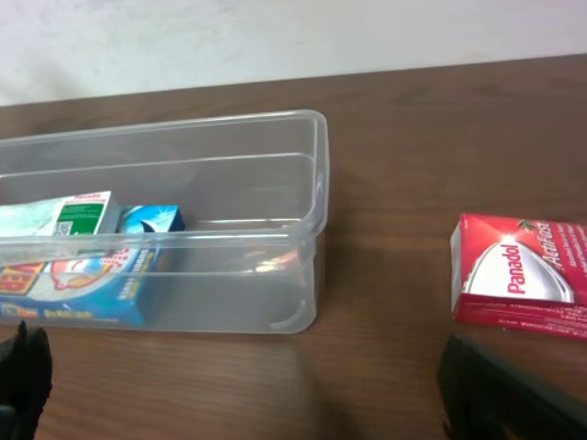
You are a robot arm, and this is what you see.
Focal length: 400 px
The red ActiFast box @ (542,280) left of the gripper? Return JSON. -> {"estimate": false}
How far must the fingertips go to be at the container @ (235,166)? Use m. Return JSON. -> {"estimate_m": 0.232}
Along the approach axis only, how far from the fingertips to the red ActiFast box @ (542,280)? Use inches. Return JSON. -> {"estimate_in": 4.4}
